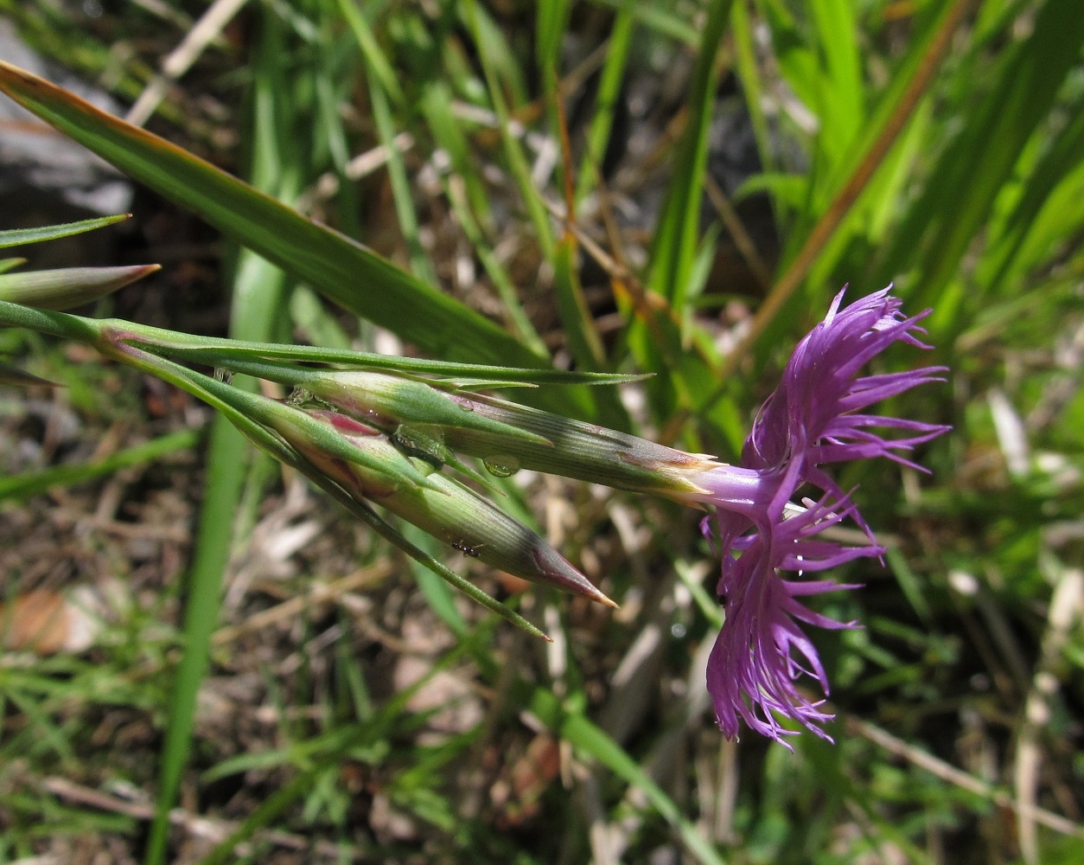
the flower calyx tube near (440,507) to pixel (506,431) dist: 7 millimetres
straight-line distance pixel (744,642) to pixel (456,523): 24 millimetres
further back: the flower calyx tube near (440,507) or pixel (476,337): Pixel (476,337)
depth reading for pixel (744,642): 84 millimetres
